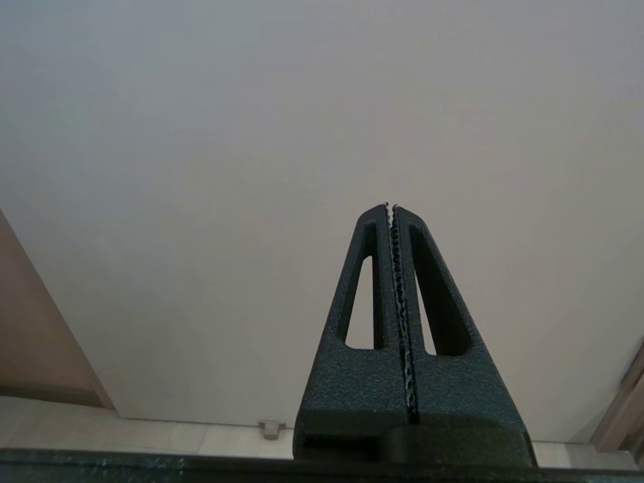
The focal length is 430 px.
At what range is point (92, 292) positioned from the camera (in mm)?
695

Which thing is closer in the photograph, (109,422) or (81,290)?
(81,290)

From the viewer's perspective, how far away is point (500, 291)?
1.861 feet

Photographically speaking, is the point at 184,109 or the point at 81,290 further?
the point at 81,290

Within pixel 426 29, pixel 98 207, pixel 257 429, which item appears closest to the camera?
pixel 426 29

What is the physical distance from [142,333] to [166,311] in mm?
79

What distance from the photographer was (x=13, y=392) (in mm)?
996

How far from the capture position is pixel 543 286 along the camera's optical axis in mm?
553

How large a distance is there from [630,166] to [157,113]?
20.47 inches

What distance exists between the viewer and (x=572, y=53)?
388mm

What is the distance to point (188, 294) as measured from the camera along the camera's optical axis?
663 millimetres

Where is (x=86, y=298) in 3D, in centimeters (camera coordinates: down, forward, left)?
(9.0, 70.4, 37.0)

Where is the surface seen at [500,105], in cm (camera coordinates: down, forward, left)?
(-13.8, 42.7, -18.1)

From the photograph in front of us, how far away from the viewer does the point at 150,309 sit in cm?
69.5

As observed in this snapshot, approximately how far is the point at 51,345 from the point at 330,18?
0.83m

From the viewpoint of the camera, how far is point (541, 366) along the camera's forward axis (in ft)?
2.11

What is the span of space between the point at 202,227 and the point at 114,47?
0.23m

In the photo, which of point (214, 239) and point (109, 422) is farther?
point (109, 422)

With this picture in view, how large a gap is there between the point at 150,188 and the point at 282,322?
27.0 cm

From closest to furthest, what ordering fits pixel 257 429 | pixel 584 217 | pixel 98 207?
1. pixel 584 217
2. pixel 98 207
3. pixel 257 429

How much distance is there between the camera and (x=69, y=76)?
488 mm

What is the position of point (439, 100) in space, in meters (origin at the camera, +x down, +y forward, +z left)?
(-0.144, 0.435, -0.120)

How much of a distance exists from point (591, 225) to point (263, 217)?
1.299ft
